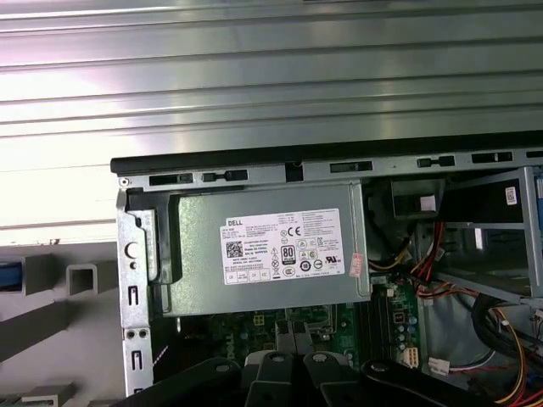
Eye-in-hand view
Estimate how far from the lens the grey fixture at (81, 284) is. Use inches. Looks like 13.3 inches.
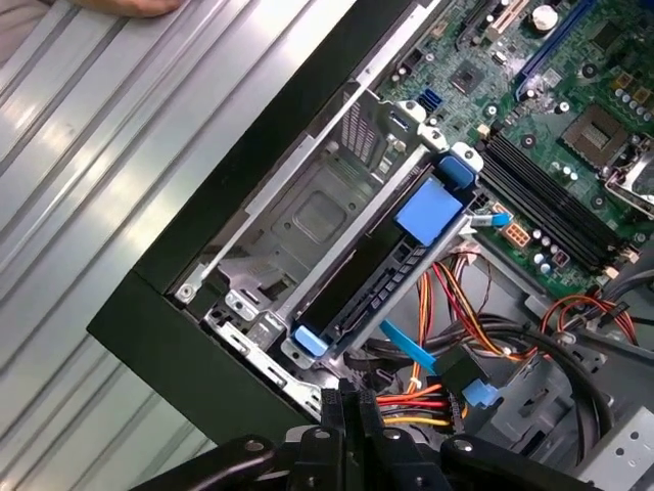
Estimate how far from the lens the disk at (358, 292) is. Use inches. Looks like 7.7 inches.
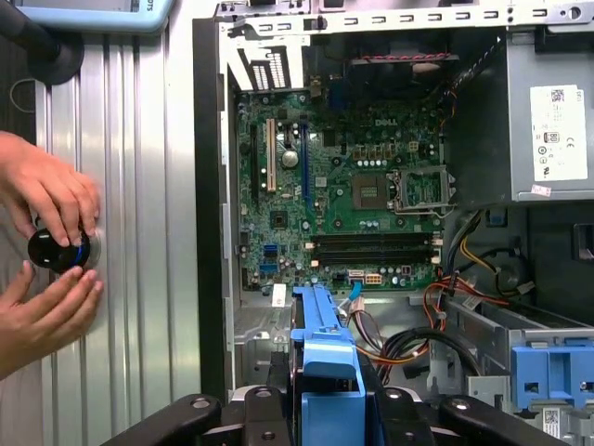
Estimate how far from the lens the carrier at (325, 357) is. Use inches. Looks like 4.8 inches.
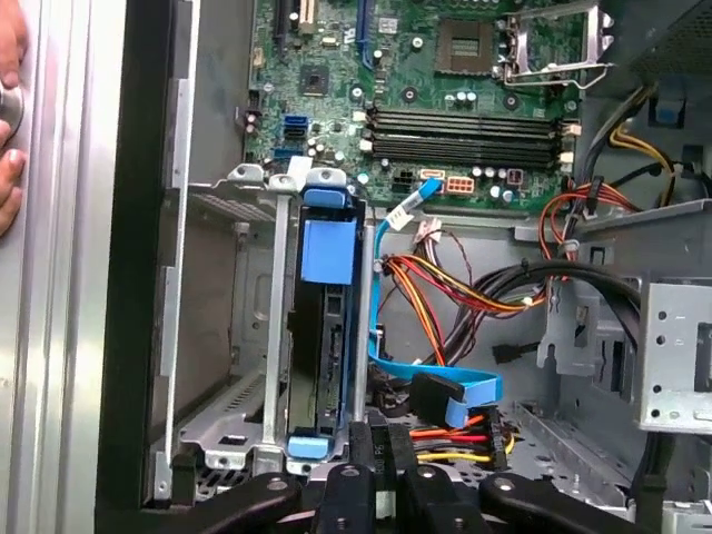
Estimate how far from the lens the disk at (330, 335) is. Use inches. Looks like 7.6 inches.
